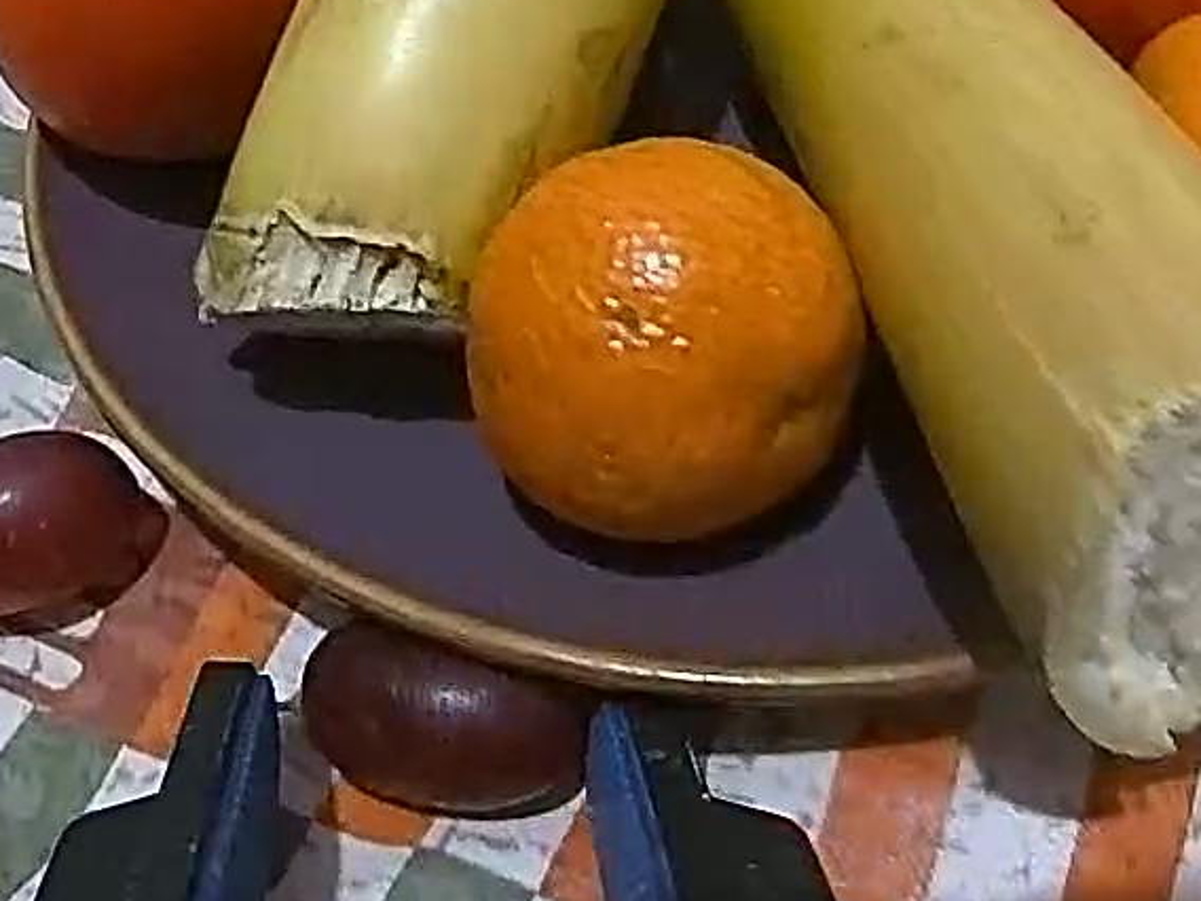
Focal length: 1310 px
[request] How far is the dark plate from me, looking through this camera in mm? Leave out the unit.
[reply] 135
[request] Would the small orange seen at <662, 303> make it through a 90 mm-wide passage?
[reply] yes
